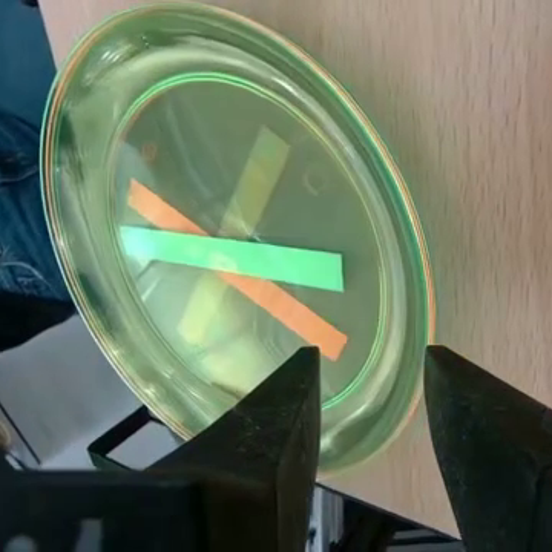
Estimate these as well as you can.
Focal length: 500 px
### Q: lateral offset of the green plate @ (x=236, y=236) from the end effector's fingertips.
4.2 centimeters to the left

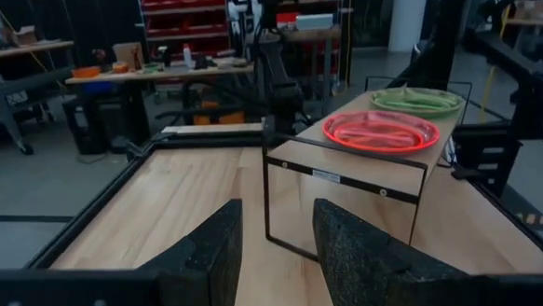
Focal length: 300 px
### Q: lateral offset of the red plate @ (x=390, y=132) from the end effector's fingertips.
18.6 centimeters to the right

